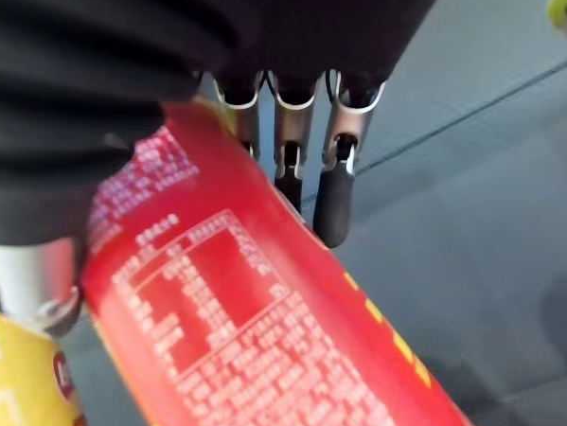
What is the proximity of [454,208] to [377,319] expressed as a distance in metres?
0.200

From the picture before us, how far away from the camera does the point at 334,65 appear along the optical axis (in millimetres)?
77

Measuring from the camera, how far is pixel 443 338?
23.7 cm

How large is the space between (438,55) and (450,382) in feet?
0.851

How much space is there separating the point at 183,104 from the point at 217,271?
0.056 meters

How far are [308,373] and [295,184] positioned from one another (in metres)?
0.098

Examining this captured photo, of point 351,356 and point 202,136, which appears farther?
point 202,136

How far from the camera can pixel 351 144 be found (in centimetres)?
12.2

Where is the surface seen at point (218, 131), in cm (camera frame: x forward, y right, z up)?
(9.5, -2.1, 2.6)

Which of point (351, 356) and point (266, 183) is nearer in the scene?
point (351, 356)

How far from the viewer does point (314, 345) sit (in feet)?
0.220

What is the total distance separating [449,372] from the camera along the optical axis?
23.4 centimetres

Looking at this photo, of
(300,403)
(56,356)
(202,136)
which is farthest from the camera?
(56,356)

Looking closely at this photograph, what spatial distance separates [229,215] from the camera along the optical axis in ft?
0.254

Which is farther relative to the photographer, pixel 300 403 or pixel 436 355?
pixel 436 355

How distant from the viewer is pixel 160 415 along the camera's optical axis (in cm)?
6.3

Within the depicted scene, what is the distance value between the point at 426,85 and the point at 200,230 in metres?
0.253

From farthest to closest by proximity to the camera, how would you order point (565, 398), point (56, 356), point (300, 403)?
1. point (565, 398)
2. point (56, 356)
3. point (300, 403)

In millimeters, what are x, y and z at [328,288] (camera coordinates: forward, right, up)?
(76, 11, -19)

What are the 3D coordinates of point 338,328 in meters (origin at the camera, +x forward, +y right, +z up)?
(0.070, 0.013, -0.027)

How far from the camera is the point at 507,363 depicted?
0.224 m

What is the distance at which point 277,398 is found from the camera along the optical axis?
0.206 ft
